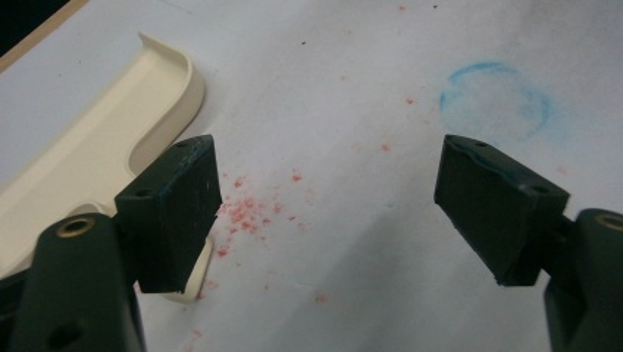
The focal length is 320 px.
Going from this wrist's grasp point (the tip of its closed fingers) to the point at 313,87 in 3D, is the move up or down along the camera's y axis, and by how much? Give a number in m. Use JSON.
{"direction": "up", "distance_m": 0.047}

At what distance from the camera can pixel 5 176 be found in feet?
0.760

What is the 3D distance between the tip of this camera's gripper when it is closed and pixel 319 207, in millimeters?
46

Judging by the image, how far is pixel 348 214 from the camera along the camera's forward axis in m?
0.144

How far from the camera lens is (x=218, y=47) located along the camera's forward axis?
229 millimetres

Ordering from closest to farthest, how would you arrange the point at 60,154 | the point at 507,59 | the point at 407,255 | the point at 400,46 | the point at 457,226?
1. the point at 457,226
2. the point at 407,255
3. the point at 507,59
4. the point at 400,46
5. the point at 60,154

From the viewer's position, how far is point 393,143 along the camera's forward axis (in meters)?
0.154

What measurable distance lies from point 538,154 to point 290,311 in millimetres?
123

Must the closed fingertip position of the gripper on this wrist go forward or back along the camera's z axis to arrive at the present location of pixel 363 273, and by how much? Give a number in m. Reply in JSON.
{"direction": "forward", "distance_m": 0.023}

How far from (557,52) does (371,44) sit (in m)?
0.092

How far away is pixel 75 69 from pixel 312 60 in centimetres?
22.1

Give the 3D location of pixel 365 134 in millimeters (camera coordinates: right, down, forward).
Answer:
(27, -21, 161)

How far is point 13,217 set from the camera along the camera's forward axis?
0.680ft

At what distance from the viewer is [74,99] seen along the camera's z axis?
254 millimetres

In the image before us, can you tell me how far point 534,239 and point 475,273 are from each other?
53 millimetres

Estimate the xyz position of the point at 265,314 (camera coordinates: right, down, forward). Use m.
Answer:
(-0.020, 0.058, 0.134)

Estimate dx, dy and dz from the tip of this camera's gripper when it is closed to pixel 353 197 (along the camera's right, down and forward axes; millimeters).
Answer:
(14, 14, 40)

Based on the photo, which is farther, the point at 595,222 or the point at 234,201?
the point at 234,201

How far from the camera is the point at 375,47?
18.5 cm

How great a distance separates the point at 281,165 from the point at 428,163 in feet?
0.237

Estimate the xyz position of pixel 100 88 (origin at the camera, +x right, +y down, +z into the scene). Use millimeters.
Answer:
(-167, -69, 250)

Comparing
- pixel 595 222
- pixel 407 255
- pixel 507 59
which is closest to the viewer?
pixel 595 222

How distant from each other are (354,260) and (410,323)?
0.103 feet

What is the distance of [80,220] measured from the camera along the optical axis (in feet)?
0.243

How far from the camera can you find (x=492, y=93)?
15.1 centimetres

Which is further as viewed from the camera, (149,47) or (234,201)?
(149,47)

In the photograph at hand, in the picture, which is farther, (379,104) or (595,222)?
(379,104)
